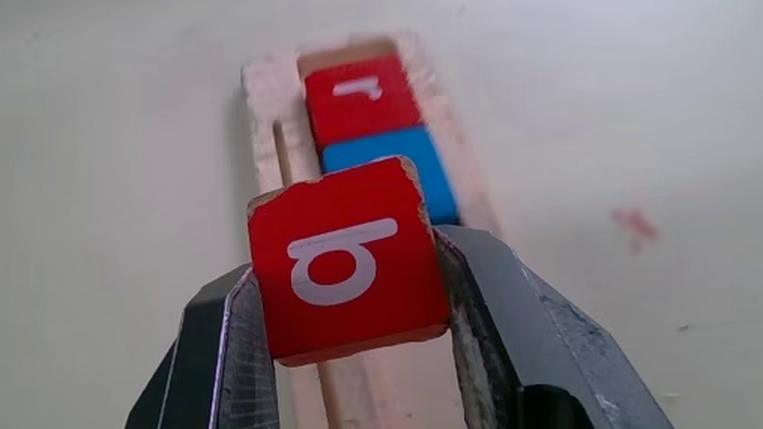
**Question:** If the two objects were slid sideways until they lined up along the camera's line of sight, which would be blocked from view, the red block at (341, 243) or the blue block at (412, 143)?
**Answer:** the blue block

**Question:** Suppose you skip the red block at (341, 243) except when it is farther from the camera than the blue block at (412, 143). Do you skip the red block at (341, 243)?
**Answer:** yes

